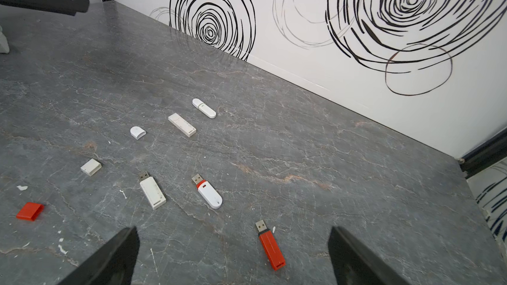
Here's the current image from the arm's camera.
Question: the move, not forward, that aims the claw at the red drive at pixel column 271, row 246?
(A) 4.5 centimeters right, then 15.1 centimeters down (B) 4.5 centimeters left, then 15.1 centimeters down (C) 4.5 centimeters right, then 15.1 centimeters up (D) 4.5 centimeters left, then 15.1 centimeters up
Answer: A

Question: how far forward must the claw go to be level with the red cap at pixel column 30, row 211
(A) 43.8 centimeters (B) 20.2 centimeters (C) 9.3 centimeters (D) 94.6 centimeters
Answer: C

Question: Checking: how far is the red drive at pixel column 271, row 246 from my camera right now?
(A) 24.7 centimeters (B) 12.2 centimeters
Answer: A

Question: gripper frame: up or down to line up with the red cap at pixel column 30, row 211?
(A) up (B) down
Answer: B

